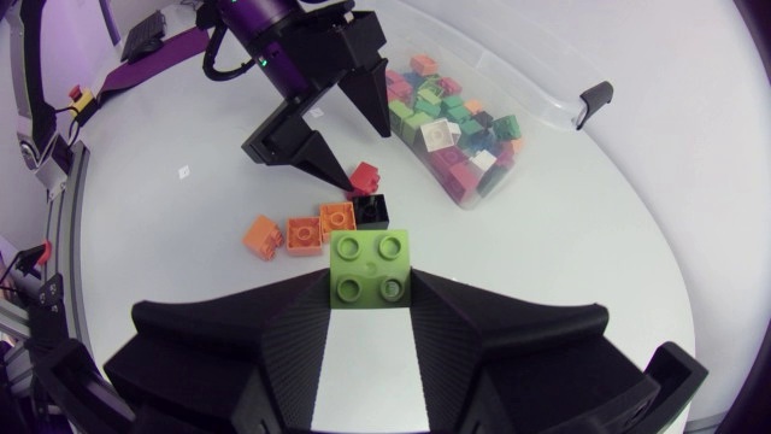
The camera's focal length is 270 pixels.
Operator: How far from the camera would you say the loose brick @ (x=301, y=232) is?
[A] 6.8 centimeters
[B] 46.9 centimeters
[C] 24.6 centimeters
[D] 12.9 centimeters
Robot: [C]
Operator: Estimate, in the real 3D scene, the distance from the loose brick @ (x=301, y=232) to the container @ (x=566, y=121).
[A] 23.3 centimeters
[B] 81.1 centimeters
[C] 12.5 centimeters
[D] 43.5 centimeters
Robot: [A]
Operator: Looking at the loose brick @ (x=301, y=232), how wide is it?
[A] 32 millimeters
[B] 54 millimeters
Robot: [A]
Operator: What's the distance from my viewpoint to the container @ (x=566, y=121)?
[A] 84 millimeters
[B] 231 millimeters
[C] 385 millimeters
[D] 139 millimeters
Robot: [D]
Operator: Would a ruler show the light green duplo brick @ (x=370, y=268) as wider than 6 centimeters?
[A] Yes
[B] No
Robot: [B]
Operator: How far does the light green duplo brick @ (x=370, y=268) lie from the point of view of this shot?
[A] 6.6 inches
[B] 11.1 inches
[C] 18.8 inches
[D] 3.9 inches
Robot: [D]
